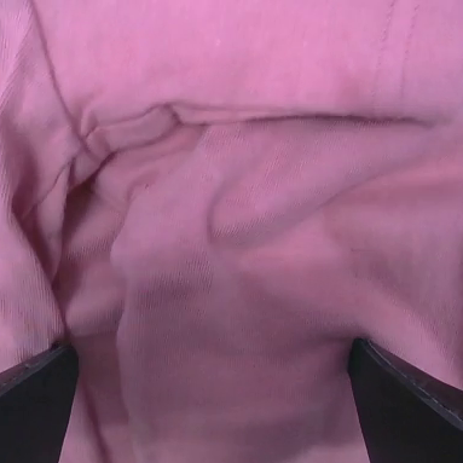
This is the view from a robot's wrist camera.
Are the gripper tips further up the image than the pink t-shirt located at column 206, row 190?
no
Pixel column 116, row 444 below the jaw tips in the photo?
yes
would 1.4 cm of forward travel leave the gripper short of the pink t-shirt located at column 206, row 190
yes
